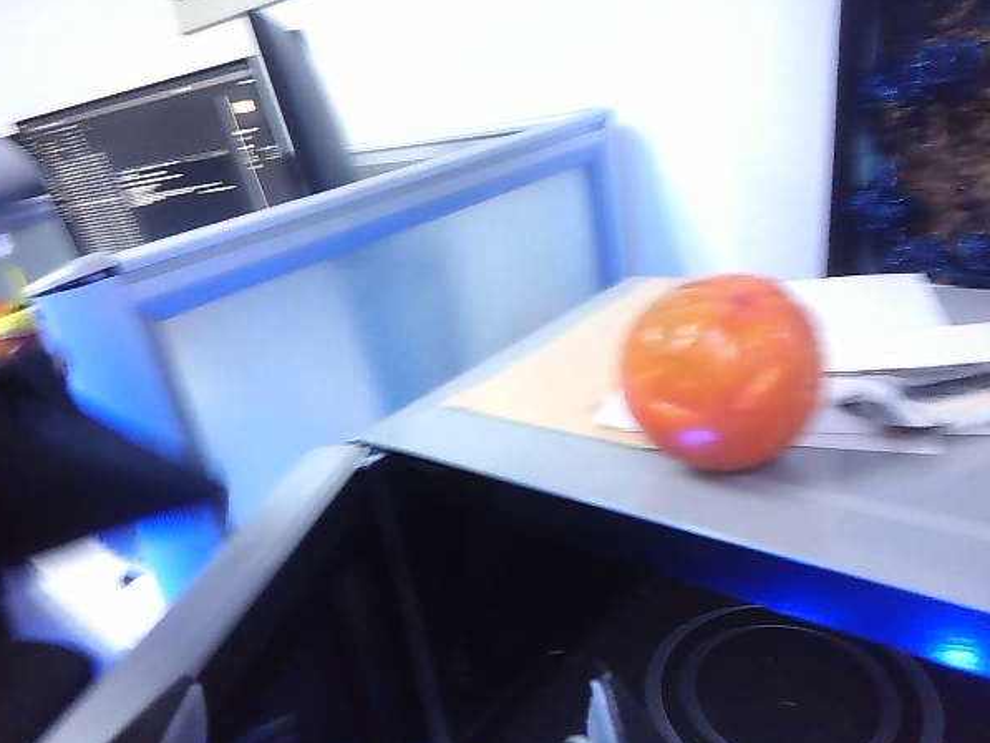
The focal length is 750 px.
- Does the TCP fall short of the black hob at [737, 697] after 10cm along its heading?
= yep
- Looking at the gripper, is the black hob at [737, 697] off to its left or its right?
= right
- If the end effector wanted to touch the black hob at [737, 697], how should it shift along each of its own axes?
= right: 17.1cm, down: 32.9cm and forward: 24.4cm
